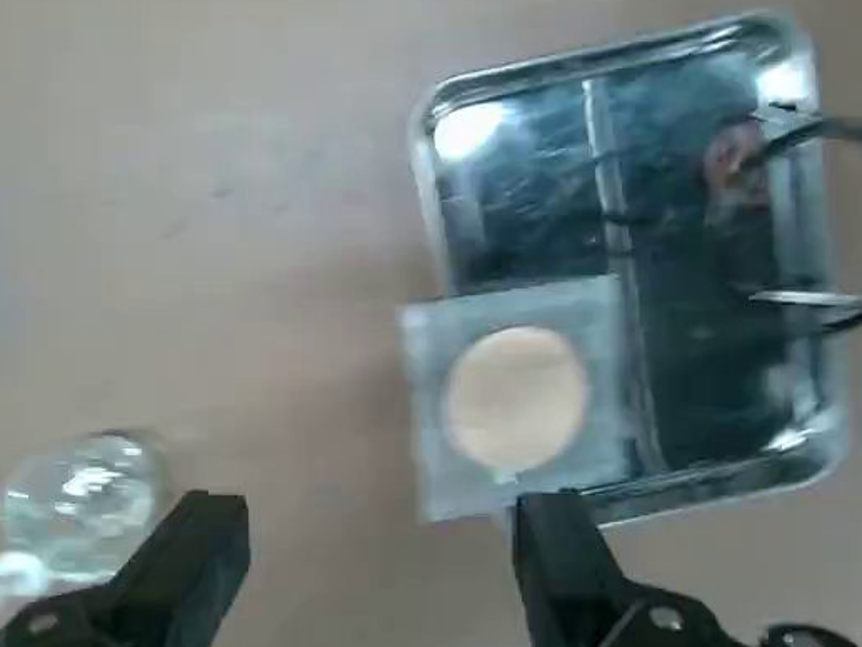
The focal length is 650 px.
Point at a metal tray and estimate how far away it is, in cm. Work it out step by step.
Location: (539, 154)
Edges: (599, 48), (695, 504)
Size in pixels = sqrt((695 - 599)^2 + (504 - 48)^2) = 466 px
Real size ≈ 26.3 cm
Distance = focal length * real size / size in pixels = 650 * 26.3 / 466 = 36.7 cm
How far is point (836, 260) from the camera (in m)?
0.365
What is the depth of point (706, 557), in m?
0.400
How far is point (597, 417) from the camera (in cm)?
37.7
